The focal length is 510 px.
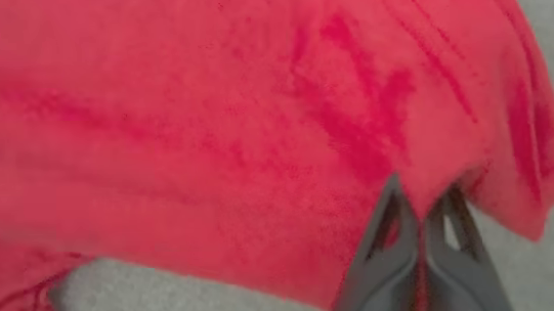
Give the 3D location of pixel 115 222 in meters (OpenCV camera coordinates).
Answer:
(-0.056, 0.024, 0.200)

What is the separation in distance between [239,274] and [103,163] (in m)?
0.062

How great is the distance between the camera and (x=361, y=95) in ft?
0.539

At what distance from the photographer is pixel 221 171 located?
19.3 cm

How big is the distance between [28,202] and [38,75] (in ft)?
0.149

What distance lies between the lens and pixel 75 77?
0.204 meters

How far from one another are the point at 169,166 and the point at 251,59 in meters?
0.049

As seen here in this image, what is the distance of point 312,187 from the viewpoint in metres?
0.182

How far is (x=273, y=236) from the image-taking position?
188 mm

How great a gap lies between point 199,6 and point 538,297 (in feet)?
0.564

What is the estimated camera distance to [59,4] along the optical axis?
20.4cm

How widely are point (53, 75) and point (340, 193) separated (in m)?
0.112

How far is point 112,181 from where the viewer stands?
0.199 meters

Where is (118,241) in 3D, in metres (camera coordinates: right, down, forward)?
(-0.056, 0.031, 0.201)

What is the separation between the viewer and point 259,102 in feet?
0.628

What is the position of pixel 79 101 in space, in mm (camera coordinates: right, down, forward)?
(-69, -19, 202)

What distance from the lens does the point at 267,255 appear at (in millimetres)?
189

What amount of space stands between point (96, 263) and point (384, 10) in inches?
5.61
